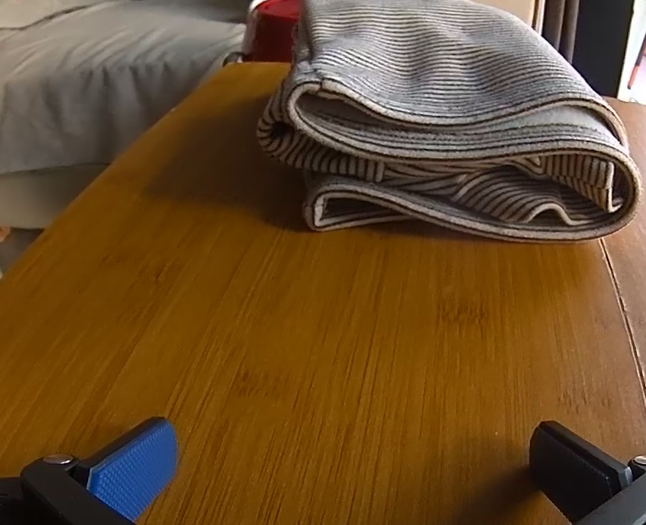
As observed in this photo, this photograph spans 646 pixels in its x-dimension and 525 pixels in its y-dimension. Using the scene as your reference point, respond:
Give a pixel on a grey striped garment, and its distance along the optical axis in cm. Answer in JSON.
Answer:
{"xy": [447, 120], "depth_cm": 21.8}

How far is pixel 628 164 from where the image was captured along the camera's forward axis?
0.670ft

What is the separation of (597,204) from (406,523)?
0.17 m

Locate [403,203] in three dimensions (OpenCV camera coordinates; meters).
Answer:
(0.033, -0.025, 0.228)

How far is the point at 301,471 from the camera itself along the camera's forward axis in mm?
147

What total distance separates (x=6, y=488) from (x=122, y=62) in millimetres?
937

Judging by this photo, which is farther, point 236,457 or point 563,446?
point 236,457

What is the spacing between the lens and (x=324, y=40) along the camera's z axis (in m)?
0.26

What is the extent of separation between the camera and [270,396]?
169 millimetres

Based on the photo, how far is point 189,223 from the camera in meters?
0.25

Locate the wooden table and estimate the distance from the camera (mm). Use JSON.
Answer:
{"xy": [322, 340], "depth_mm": 189}

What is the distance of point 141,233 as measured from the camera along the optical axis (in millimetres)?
247

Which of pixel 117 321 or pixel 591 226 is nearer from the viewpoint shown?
pixel 117 321

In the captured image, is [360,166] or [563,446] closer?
[563,446]

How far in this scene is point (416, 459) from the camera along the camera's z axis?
0.488 feet

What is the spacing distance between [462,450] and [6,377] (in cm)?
16.0

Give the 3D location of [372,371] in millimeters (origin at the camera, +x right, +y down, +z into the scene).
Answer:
(16, 36, 176)

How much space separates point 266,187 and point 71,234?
10.1 cm

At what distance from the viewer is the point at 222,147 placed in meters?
0.32
